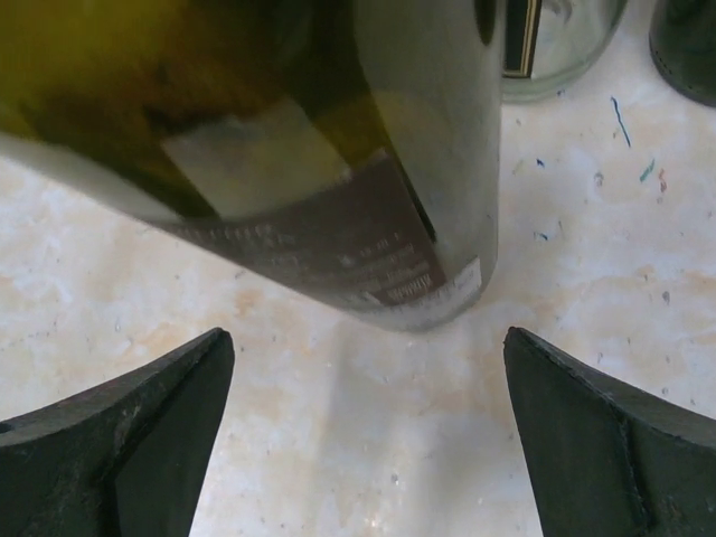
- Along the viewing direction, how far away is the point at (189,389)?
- 4.5 in, roughly.
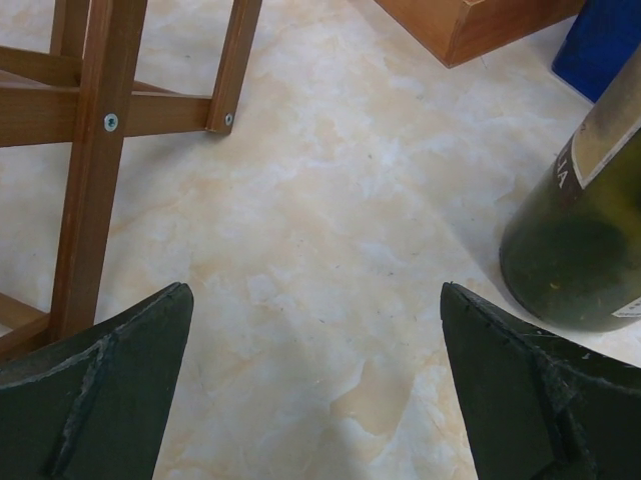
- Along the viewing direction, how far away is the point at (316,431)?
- 7.6 in, roughly.
